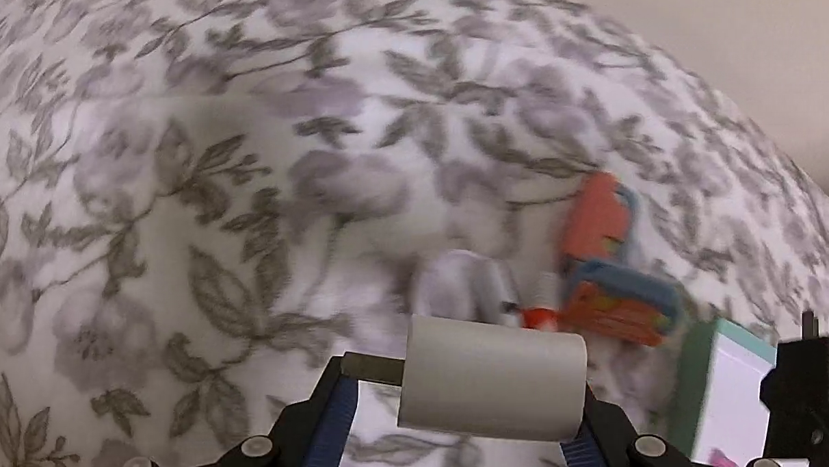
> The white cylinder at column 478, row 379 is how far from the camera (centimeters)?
The depth is 9.0 cm.
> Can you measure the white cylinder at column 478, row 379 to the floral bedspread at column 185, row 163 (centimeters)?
Best guess: 21.4 cm.
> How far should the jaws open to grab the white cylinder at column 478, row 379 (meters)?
Around 0.026 m, I'd say.
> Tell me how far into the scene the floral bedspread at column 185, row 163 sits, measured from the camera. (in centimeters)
I'd estimate 20.7 cm.
